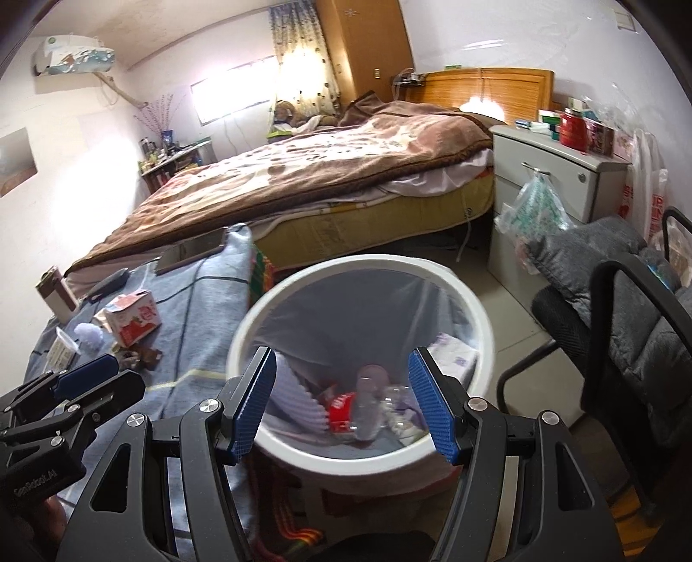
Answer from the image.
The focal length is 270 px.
**Question:** please estimate depth for pixel (x=306, y=149)
Answer in m. Tell me briefly.
**Answer:** Looks like 1.337 m.

**Question:** Tell me how far it is between pixel (x=306, y=72) and pixel (x=306, y=149). Answer in m. Answer in a sentence.
**Answer:** It's about 1.560 m.

**Question:** Need depth of pixel (x=217, y=452) from the camera. Answer in m. Answer in a sentence.
**Answer:** It's 0.059 m away.

**Question:** What's the range from the camera to pixel (x=296, y=464) (m)? Answer in a sentence.
**Answer:** It's 0.148 m away.

**Question:** Please compare pixel (x=306, y=72) and pixel (x=241, y=407) and say which is nearer to the camera. Answer in a sentence.
**Answer:** It looks like pixel (x=241, y=407) is nearer.

**Question:** What is the distance between the camera and pixel (x=284, y=136) (m)? Answer in a sentence.
**Answer:** Its depth is about 2.209 m.

